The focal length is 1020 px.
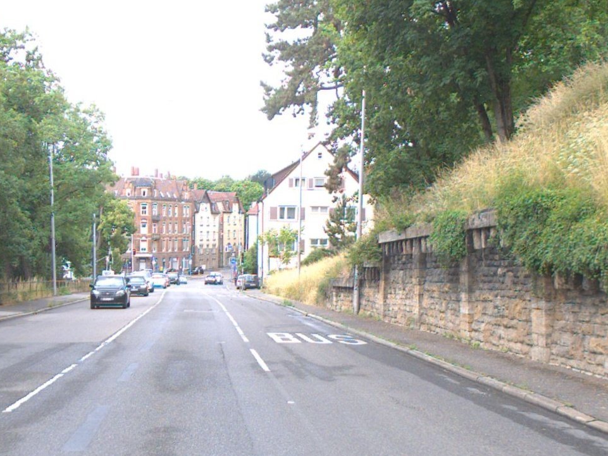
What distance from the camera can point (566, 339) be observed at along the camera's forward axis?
16942 millimetres

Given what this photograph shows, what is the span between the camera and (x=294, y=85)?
50.5 m

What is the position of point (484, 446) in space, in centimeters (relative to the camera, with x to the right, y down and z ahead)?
(168, 195, 961)

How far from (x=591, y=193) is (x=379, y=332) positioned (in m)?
10.5

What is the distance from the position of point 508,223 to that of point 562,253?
319 cm

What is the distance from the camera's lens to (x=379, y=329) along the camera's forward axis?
27.3 meters

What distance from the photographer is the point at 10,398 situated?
39.9 ft

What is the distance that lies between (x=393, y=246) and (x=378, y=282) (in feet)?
11.3

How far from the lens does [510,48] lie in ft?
98.5

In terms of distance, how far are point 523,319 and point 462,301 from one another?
422 cm

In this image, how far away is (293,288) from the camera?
60948 mm

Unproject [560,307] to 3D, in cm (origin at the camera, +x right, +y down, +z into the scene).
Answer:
(425, 127, 1727)

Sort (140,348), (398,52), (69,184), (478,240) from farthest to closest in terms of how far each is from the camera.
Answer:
(69,184) > (398,52) > (478,240) > (140,348)

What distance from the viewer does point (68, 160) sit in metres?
71.9

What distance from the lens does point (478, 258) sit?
74.0ft

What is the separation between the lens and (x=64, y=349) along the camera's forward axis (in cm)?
2018

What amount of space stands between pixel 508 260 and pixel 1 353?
9980mm

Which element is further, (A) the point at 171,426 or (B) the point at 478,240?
(B) the point at 478,240

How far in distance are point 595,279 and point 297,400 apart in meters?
5.44

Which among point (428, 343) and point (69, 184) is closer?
point (428, 343)

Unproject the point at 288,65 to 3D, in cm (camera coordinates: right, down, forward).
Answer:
(-90, -842, 5629)

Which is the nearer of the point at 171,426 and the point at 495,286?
the point at 171,426

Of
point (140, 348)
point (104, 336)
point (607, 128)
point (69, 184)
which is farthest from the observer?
point (69, 184)
